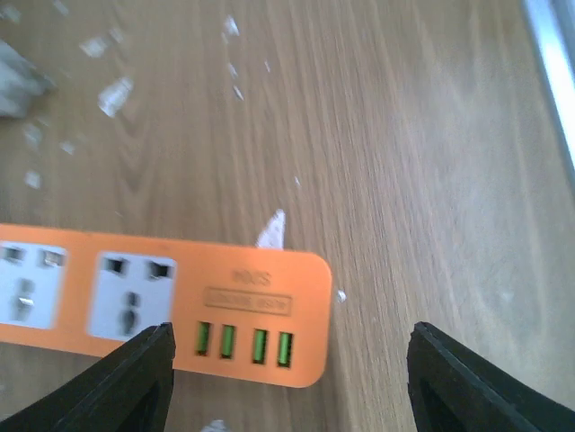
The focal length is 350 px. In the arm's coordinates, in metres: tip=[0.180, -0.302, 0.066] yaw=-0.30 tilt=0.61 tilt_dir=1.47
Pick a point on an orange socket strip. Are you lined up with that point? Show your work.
Orange socket strip: pixel (214, 283)
Going straight down, the gripper lands at: (302, 327)
Error right in the image ≈ -0.033 m
Error up in the image ≈ 0.016 m
Image right, in the arm's axes = (cos(yaw), sin(yaw)) = (cos(-0.30), sin(-0.30)) = (0.955, -0.296)
Image up, in the arm's axes = (-sin(yaw), cos(yaw)) = (0.296, 0.955)
Move = error right × image right + error up × image up = -0.033 × (0.955, -0.296) + 0.016 × (0.296, 0.955) = (-0.027, 0.025) m
Goal = tip + move = (0.180, -0.302) + (-0.027, 0.025) = (0.153, -0.277) m
Length of the move = √((-0.027)² + 0.025²) = 0.037 m
Lined up (within 0.02 m)? 0.037 ≥ 0.02, so no
